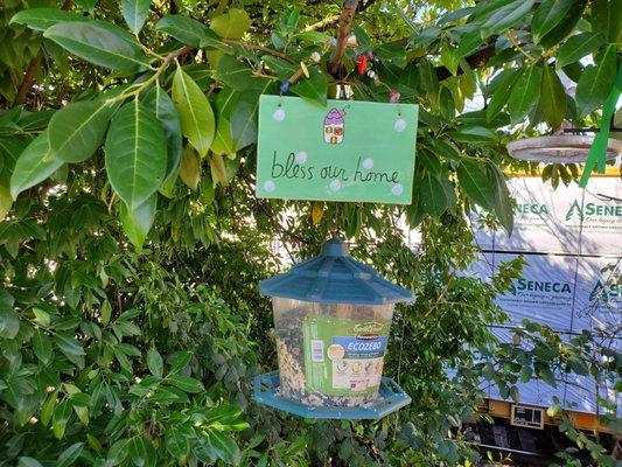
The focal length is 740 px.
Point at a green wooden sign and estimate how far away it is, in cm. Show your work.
Pixel: (335, 151)
Endpoints: (258, 146), (413, 154)
Size in the image = √((413 − 258)² + (154 − 146)²) = 155 px
True size ≈ 18.0 cm
Depth = focal length × true size ÷ size in the image = 740 × 18.0 ÷ 155 = 85.9 cm
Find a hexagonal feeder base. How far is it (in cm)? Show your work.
Pixel: (309, 411)
Endpoints: (253, 396), (407, 404)
Size in the image = √((407 − 253)² + (404 − 396)²) = 154 px
True size ≈ 25.1 cm
Depth = focal length × true size ÷ size in the image = 740 × 25.1 ÷ 154 = 120.6 cm
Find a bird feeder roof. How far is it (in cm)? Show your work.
Pixel: (334, 280)
Endpoints: (260, 280), (412, 294)
Size in the image = √((412 − 260)² + (294 − 280)²) = 153 px
True size ≈ 23.1 cm
Depth = focal length × true size ÷ size in the image = 740 × 23.1 ÷ 153 = 111.7 cm
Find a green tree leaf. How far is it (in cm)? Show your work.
Pixel: (135, 154)
Endpoints: (134, 99), (135, 208)
Size in the image = √((135 − 134)² + (208 − 99)²) = 109 px
True size ≈ 10.7 cm
Depth = focal length × true size ÷ size in the image = 740 × 10.7 ÷ 109 = 72.6 cm
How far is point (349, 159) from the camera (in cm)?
86.1
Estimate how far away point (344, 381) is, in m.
1.121
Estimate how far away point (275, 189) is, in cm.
85.0
